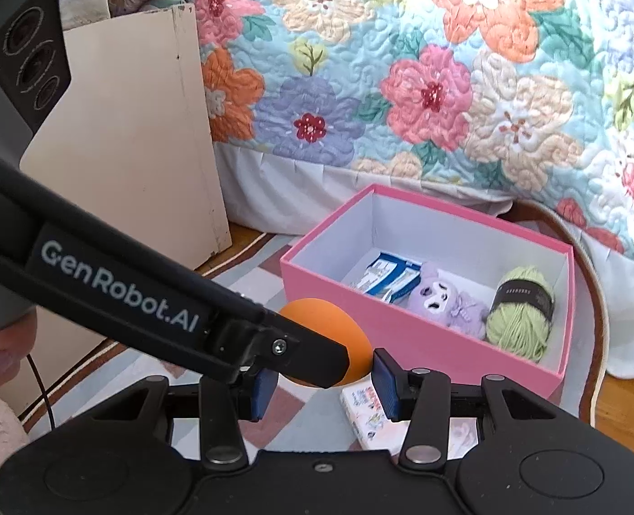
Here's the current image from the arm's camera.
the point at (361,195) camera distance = 43.7 centimeters
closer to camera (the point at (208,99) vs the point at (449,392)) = the point at (449,392)
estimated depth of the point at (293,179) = 52.0 centimeters
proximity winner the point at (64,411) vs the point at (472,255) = the point at (64,411)
